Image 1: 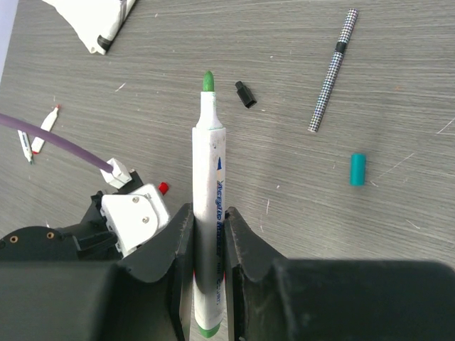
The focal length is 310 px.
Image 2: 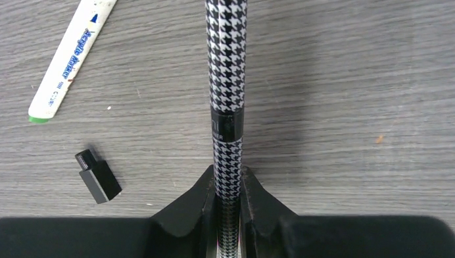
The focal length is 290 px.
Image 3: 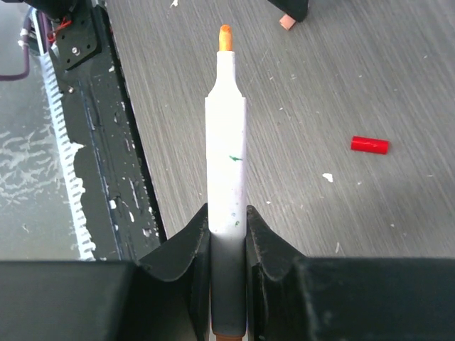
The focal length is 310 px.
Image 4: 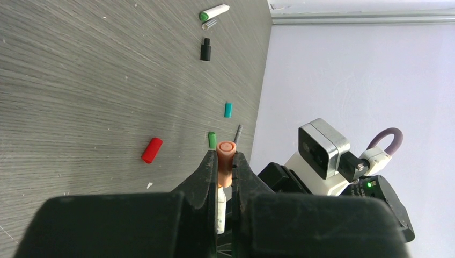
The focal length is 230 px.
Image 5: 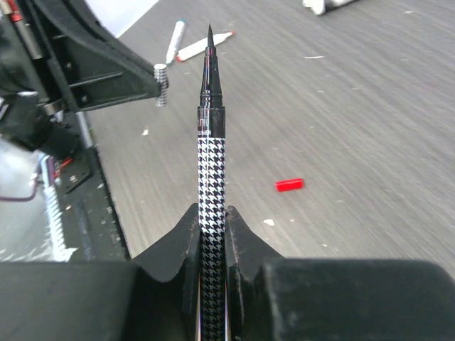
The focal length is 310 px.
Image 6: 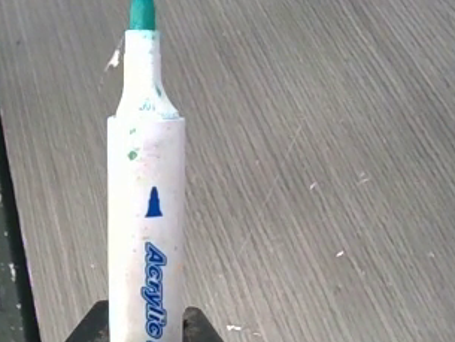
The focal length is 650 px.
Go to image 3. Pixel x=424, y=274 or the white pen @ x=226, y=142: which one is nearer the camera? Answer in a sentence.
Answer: In the comparison between pixel x=424, y=274 and the white pen @ x=226, y=142, the closer to the camera is pixel x=424, y=274.
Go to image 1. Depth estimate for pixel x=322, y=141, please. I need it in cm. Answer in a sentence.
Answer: Judging by eye, pixel x=322, y=141 is 32.6 centimetres from the camera.
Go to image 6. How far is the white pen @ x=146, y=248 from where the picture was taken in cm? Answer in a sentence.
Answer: Relative to the camera, the white pen @ x=146, y=248 sits at a depth of 10.3 centimetres.
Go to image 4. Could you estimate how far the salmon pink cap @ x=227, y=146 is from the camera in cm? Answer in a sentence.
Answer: The range from the camera to the salmon pink cap @ x=227, y=146 is 13.5 centimetres.
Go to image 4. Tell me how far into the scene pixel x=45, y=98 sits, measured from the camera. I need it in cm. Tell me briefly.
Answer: The camera is separated from pixel x=45, y=98 by 15.8 centimetres.
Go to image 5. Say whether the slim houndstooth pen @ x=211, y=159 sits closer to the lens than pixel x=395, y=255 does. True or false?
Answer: True
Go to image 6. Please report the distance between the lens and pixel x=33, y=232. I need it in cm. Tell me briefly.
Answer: The z-distance from the camera to pixel x=33, y=232 is 38.0 centimetres.
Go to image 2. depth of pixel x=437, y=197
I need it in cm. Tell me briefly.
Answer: Pixel x=437, y=197 has a depth from the camera of 12.4 centimetres.
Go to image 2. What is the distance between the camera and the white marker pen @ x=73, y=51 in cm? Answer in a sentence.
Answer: In camera coordinates, the white marker pen @ x=73, y=51 has a depth of 14.3 centimetres.
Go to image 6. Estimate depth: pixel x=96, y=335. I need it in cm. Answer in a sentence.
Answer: Judging by eye, pixel x=96, y=335 is 11.6 centimetres from the camera.
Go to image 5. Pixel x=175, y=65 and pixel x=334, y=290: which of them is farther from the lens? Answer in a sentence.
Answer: Measured from the camera, the farther of pixel x=175, y=65 and pixel x=334, y=290 is pixel x=175, y=65.
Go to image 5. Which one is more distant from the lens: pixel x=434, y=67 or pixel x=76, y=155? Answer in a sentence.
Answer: Of pixel x=434, y=67 and pixel x=76, y=155, the more remote from the camera is pixel x=76, y=155.
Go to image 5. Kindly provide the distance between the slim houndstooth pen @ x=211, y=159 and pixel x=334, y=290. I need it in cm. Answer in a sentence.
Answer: The estimated distance from pixel x=334, y=290 to the slim houndstooth pen @ x=211, y=159 is 7.4 centimetres.
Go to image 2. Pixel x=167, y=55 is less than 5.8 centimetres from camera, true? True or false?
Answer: False
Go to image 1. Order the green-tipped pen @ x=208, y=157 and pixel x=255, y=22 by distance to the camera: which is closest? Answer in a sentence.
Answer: Of the green-tipped pen @ x=208, y=157 and pixel x=255, y=22, the shallower in depth is the green-tipped pen @ x=208, y=157.
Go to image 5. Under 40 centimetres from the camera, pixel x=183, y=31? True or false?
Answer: False
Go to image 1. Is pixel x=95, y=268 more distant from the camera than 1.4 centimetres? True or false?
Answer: True
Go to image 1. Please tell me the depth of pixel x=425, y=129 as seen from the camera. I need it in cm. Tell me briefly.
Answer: The distance from the camera to pixel x=425, y=129 is 28.3 centimetres.
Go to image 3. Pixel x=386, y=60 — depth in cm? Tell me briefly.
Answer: Pixel x=386, y=60 has a depth from the camera of 27.2 centimetres.
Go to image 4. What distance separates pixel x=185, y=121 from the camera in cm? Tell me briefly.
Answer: Pixel x=185, y=121 appears at a camera distance of 34.0 centimetres.
